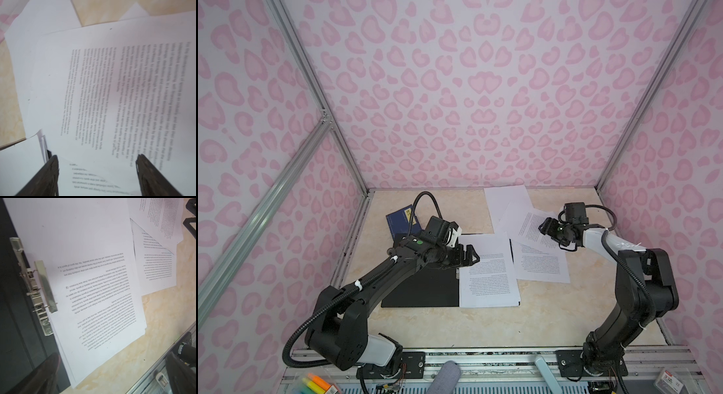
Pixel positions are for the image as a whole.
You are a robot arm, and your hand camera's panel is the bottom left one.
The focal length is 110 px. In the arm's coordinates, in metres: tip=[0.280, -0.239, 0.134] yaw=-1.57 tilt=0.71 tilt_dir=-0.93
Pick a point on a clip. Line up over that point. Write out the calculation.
Clip: at (38, 289)
Where the gripper would land: (71, 322)
Offset right in the image ≈ -0.046 m
Offset up in the image ≈ 0.055 m
Image right, in the arm's axes = (cos(yaw), sin(yaw)) = (cos(-1.57), sin(-1.57)) = (0.001, -1.000)
Image up, in the arm's axes = (-sin(yaw), cos(yaw)) = (1.000, 0.001)
Move = offset right × image right + offset up × image up = -0.046 × (0.001, -1.000) + 0.055 × (1.000, 0.001) = (0.055, 0.046) m
Goal = tip + move = (0.280, -0.239) + (0.055, 0.046) = (0.335, -0.193) m
Distance to move = √(0.055² + 0.046²) = 0.072 m
Lined up before the move (within 0.02 m)? 0.072 ≥ 0.02, so no
